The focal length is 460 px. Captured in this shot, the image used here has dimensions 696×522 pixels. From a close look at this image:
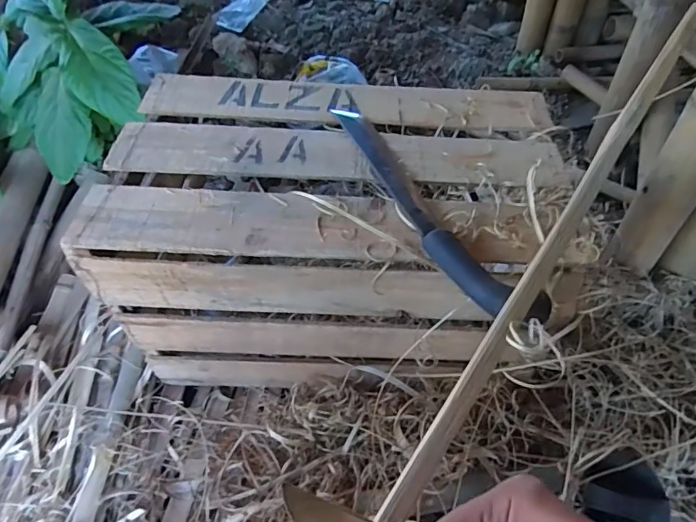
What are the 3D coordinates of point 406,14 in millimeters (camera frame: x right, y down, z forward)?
(202, -850, 1598)

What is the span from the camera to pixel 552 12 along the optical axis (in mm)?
1348

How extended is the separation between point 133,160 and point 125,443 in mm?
441

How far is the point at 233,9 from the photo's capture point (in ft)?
5.11

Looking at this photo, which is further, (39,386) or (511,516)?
(39,386)

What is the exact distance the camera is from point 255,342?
2.176 ft

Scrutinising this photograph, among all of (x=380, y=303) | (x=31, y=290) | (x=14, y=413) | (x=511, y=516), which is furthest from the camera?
(x=31, y=290)

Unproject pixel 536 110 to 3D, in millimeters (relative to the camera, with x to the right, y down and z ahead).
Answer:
(277, -220, 673)

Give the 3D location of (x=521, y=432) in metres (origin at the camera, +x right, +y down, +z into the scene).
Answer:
(0.242, 0.239, 0.640)

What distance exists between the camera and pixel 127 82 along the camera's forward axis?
2.852ft

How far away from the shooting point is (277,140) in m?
0.62

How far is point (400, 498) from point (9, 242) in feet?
3.12

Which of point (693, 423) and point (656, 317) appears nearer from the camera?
point (693, 423)

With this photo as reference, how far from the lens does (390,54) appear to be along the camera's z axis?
1.45m

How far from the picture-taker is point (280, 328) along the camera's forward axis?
24.25 inches

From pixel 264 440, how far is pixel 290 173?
1.333ft

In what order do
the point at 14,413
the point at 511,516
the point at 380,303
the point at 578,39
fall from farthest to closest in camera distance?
the point at 578,39
the point at 14,413
the point at 380,303
the point at 511,516

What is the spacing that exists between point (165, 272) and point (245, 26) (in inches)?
48.99

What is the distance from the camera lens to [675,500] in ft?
1.97

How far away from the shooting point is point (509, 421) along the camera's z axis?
2.116ft

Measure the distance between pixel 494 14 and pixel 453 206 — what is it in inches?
52.51

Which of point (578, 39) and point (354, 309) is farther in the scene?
point (578, 39)

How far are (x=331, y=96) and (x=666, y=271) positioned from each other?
66.5 cm
